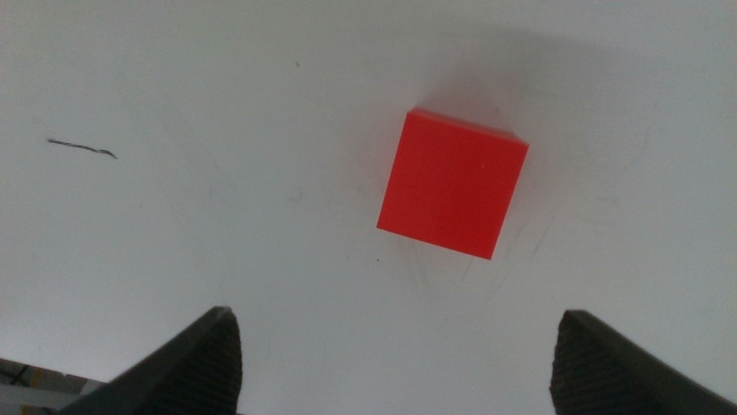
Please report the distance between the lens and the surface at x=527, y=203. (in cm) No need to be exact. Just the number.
26
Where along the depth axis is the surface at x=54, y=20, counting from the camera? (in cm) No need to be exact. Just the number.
26
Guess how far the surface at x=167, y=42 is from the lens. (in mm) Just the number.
257
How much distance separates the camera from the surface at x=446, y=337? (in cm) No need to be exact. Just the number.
28
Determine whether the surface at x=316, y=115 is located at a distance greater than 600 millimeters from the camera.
No
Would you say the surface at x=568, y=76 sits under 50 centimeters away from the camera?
Yes
